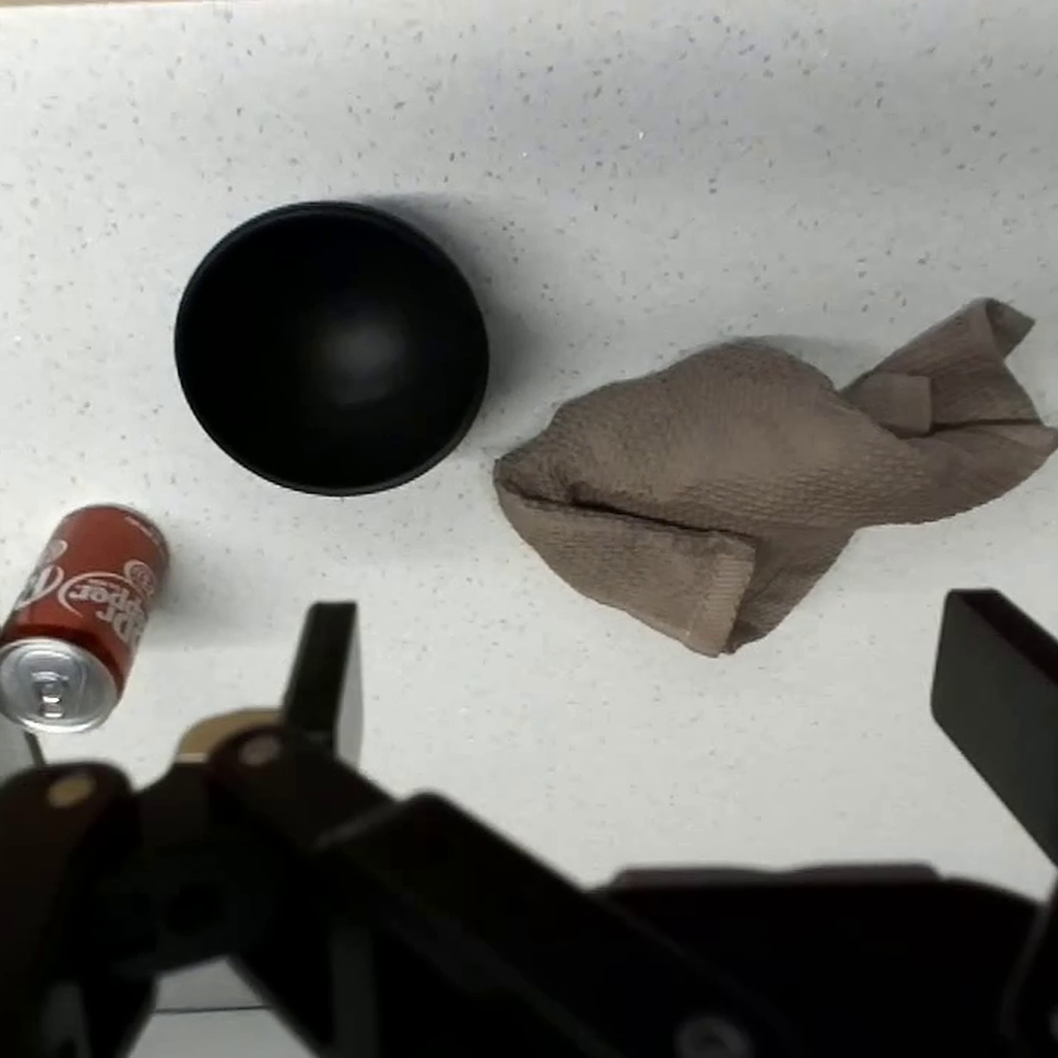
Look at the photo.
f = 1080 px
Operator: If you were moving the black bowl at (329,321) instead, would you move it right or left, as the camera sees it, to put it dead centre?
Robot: Right
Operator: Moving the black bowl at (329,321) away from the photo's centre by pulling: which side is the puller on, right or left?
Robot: Left
